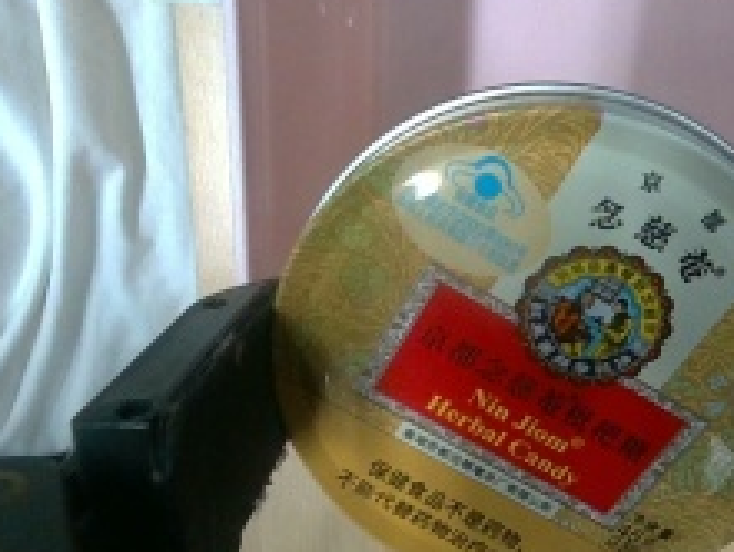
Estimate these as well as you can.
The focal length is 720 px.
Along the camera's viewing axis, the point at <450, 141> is 0.08 m out.
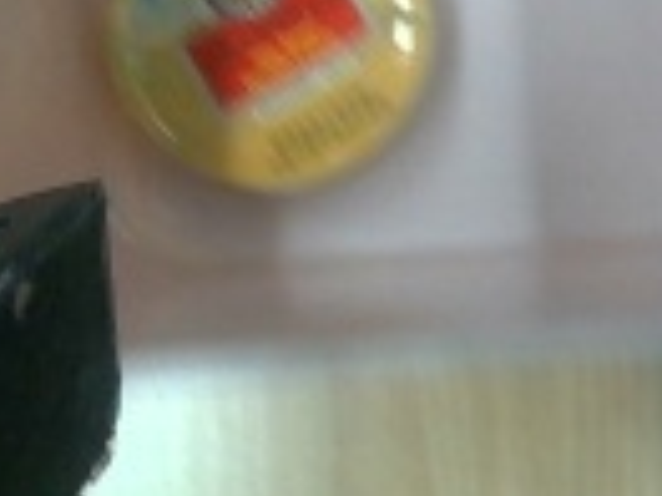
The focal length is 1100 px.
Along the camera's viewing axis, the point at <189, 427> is 0.27 m out.
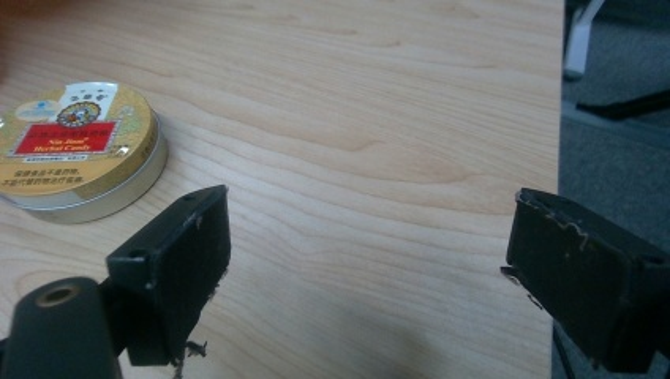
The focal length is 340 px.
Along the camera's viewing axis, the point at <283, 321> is 0.13 m out.
